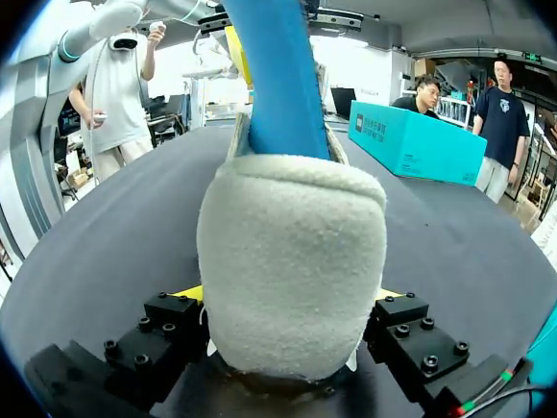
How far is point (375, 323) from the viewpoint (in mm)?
71

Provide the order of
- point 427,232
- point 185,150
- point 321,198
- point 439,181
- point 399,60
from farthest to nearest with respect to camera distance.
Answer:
point 399,60, point 185,150, point 439,181, point 427,232, point 321,198

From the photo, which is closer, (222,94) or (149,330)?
(149,330)

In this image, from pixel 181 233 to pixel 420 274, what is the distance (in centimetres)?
24.9

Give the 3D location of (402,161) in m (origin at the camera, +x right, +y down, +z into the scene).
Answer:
(0.250, -0.096, 0.345)

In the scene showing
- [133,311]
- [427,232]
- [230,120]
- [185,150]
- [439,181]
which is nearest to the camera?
[133,311]

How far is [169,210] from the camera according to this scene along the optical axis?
0.240m

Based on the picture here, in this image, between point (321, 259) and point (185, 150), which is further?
point (185, 150)

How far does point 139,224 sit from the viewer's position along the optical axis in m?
0.212

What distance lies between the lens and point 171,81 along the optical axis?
3.463 meters

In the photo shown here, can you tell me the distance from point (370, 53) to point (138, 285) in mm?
5367

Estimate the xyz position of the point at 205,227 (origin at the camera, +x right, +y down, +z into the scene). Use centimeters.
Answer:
(-2.3, 0.6, 6.1)

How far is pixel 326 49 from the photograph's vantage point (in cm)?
340.8

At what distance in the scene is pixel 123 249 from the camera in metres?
0.172

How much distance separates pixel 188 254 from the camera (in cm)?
17.6

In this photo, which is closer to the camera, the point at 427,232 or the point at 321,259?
the point at 321,259

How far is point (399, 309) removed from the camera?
0.064 meters

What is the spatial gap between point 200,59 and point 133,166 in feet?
5.592

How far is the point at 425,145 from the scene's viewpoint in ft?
1.047

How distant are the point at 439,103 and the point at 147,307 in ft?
13.661

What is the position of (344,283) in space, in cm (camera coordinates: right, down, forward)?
(1.9, 2.2, 5.4)

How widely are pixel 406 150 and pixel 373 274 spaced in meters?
0.381

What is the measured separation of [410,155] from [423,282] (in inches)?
11.63
